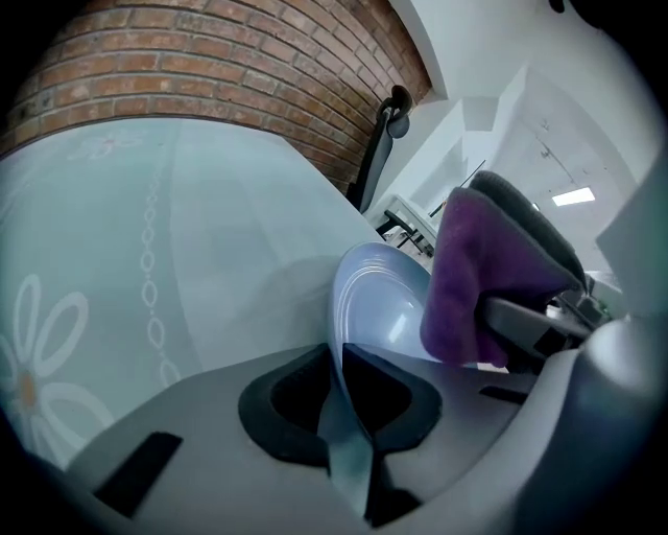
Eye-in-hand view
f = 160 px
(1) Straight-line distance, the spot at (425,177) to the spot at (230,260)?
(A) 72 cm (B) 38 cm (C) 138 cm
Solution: (C)
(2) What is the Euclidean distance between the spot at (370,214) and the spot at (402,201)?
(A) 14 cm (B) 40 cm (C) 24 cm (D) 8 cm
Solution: (C)
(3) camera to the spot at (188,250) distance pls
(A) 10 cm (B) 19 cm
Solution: (A)
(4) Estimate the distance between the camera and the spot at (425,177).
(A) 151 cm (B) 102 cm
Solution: (B)
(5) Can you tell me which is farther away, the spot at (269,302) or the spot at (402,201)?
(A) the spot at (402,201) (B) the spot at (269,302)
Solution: (A)
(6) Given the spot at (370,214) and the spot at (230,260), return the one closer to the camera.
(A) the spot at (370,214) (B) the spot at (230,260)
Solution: (B)
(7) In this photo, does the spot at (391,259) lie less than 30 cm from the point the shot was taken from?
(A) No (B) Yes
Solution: (B)
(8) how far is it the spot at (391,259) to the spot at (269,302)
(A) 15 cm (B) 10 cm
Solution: (A)
